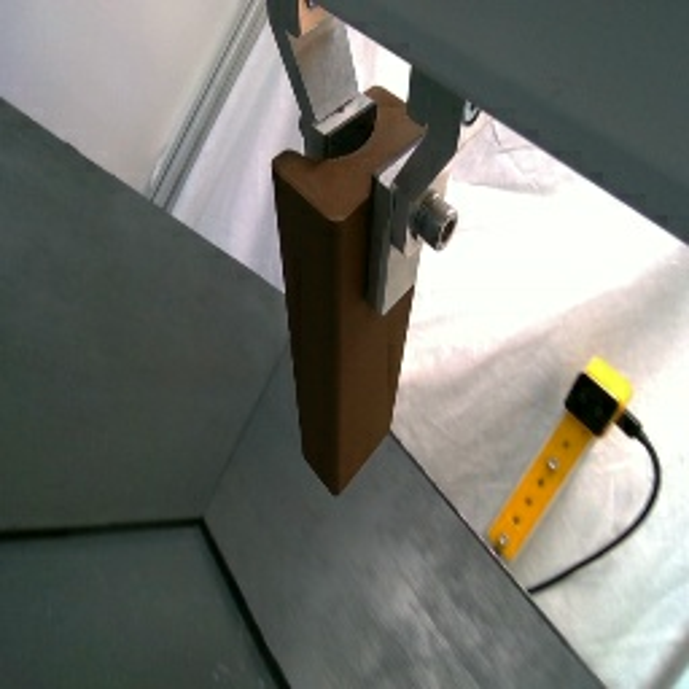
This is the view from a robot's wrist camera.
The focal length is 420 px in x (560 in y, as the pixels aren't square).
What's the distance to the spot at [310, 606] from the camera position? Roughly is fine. 356 mm
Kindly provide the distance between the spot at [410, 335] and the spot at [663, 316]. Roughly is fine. 275 mm
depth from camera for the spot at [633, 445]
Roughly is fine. 447 mm
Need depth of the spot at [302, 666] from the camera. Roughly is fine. 331 mm
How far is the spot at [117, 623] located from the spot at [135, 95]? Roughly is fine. 743 mm
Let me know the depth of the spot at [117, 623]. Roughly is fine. 274 mm
